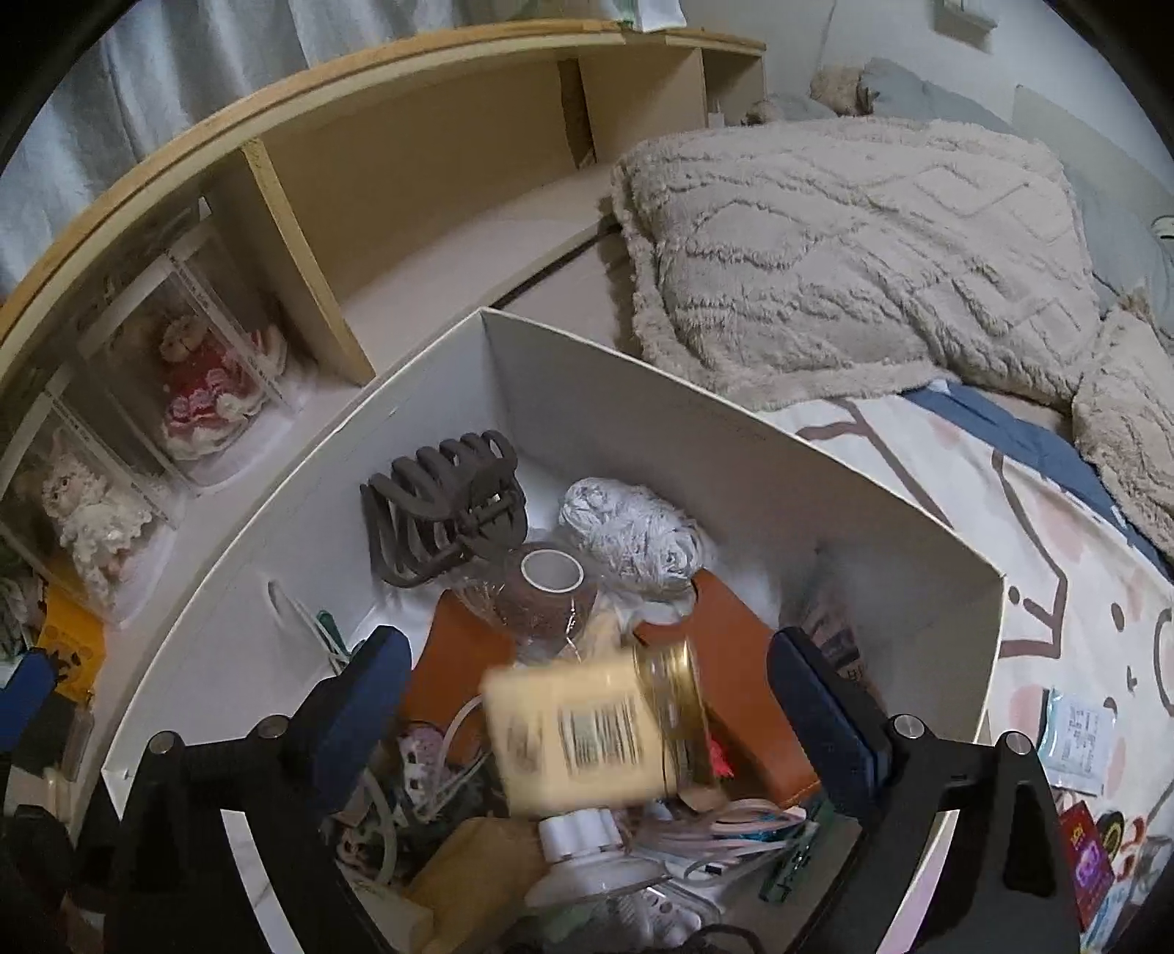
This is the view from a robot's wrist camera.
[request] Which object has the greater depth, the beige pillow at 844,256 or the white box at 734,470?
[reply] the beige pillow
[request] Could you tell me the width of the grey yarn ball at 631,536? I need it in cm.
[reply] 4.3 centimetres
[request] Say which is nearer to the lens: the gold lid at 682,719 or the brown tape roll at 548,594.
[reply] the gold lid
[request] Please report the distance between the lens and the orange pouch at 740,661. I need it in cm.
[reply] 17.0 centimetres
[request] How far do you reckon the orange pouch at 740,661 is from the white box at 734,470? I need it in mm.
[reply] 79 millimetres
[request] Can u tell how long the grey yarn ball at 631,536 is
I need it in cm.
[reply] 7.6 centimetres
